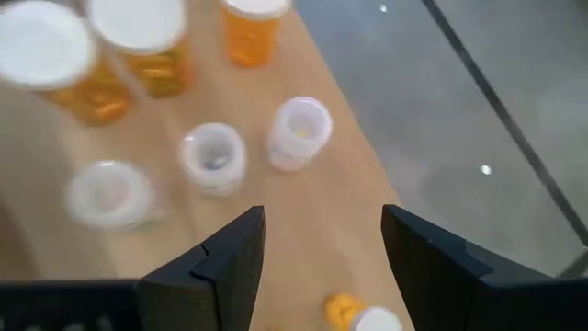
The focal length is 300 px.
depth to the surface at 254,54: 215 millimeters
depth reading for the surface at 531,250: 1381 millimeters
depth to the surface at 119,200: 139 millimeters
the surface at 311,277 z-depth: 205 millimeters
